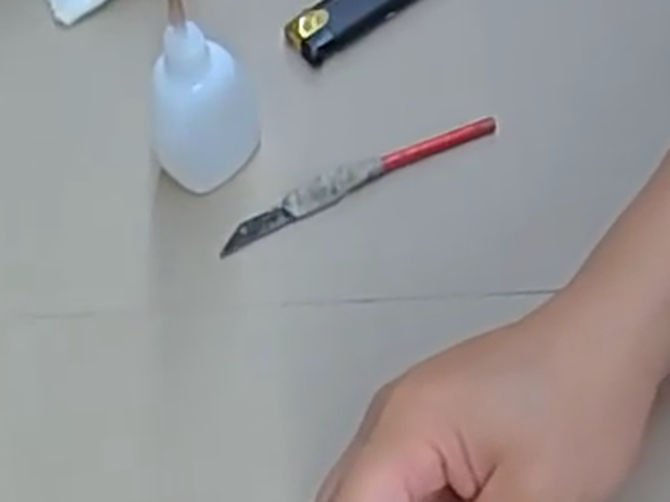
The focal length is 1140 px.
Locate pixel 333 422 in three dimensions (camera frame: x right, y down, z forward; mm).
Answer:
(-1, 64, 430)

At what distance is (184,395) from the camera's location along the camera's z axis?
42.7 centimetres

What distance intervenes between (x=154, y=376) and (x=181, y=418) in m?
0.019

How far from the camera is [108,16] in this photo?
513mm

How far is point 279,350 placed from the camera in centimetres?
43.7

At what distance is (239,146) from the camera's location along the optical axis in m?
0.452

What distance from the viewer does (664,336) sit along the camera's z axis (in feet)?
1.098

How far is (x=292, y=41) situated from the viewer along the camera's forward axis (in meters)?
0.496

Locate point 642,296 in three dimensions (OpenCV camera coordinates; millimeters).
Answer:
(90, 13, 338)

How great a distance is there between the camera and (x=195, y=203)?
466mm

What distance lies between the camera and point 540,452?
1.016 feet

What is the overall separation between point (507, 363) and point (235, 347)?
0.143m

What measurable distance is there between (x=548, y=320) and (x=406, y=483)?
6.9cm

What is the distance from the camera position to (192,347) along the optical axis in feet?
1.423

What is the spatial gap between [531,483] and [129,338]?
184 millimetres

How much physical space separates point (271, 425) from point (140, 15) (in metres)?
0.207

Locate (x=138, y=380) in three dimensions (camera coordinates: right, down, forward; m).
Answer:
(-0.074, 0.049, 0.426)
